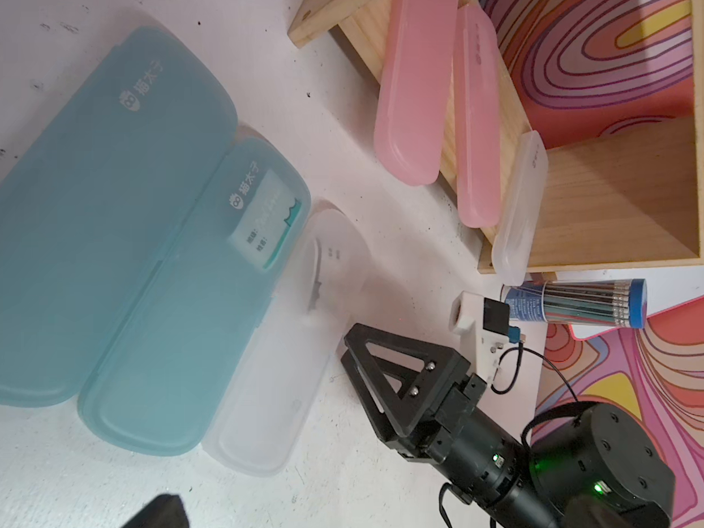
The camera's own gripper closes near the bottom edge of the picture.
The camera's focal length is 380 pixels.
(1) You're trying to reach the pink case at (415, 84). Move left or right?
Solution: Right, no doubt.
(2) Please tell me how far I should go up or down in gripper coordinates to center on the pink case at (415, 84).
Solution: It's 0.098 metres up.
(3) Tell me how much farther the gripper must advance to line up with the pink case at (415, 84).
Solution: Approx. 0.305 metres.
